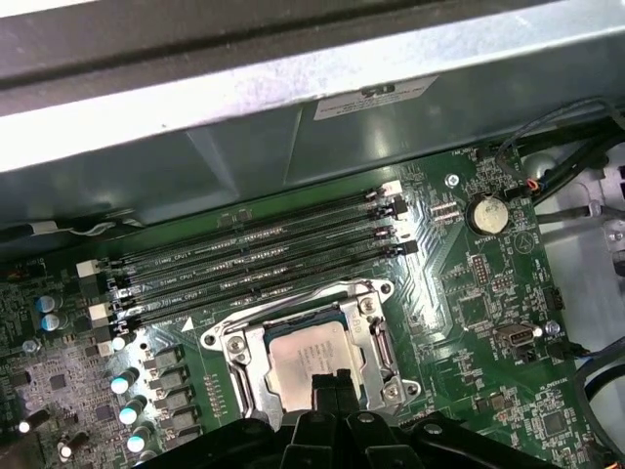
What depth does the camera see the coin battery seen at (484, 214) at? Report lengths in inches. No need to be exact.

8 inches

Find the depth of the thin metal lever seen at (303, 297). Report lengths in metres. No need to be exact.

0.20 metres

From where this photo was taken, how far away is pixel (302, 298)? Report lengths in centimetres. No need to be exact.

20 centimetres

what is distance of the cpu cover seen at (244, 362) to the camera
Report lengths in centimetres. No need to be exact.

19 centimetres

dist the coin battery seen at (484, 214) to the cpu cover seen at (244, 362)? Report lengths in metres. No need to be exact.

0.15 metres

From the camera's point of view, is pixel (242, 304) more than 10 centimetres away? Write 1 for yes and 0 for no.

1

